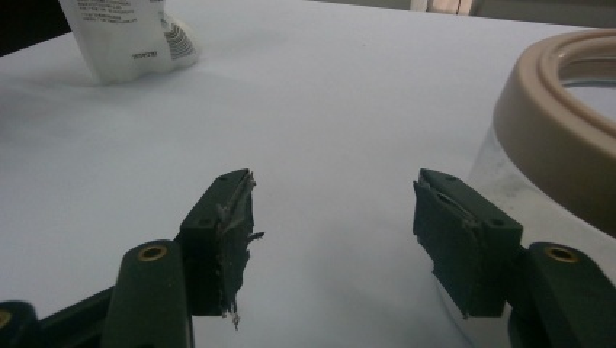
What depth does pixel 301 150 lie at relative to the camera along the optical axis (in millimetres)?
207

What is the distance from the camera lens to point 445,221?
8.0cm

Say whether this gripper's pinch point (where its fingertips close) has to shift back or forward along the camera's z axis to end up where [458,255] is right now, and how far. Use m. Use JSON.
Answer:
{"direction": "back", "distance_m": 0.038}

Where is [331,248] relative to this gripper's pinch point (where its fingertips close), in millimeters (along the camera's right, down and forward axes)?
(3, 30, 40)

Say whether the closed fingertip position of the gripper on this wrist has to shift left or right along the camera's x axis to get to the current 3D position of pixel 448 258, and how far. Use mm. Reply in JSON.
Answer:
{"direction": "right", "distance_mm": 26}

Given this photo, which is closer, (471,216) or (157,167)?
(471,216)

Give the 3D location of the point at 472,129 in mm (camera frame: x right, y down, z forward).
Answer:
(113, -30, 215)

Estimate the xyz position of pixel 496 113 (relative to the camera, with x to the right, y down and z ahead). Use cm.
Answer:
(5.3, -1.7, 8.8)

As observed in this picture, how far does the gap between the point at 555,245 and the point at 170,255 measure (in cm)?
8.0

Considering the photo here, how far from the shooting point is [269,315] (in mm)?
131

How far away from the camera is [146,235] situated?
162 mm

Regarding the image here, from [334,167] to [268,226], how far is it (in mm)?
57

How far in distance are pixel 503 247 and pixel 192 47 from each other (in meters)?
0.301

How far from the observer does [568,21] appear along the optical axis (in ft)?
4.220

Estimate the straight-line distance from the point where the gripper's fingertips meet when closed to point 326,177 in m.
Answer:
0.076

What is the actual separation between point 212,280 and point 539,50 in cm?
10.7

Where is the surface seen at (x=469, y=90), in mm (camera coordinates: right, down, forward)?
(130, -67, 252)

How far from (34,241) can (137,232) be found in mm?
53

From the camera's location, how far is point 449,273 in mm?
78

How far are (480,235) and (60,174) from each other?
0.233 meters

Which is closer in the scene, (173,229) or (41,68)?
(173,229)

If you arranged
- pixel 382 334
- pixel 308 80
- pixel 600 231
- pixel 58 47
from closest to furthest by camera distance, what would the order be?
1. pixel 600 231
2. pixel 382 334
3. pixel 308 80
4. pixel 58 47

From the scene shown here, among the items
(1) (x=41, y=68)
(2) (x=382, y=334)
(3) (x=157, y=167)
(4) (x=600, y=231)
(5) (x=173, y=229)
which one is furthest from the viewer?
(1) (x=41, y=68)

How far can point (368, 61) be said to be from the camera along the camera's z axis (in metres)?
0.296

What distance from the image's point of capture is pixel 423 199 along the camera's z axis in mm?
92

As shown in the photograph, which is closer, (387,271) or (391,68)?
(387,271)

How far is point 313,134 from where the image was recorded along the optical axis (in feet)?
0.717
